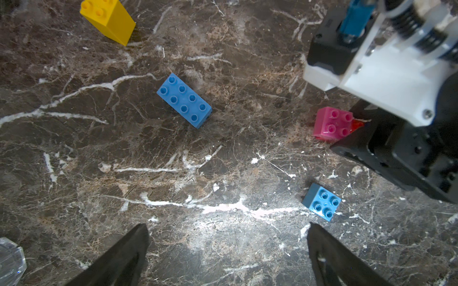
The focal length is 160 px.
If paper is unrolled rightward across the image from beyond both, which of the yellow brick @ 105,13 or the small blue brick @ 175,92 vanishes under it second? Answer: The small blue brick.
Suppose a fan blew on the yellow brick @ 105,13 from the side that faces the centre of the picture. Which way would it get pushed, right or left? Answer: Left.
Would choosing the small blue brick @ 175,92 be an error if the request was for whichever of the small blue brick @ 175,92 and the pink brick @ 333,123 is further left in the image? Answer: No.
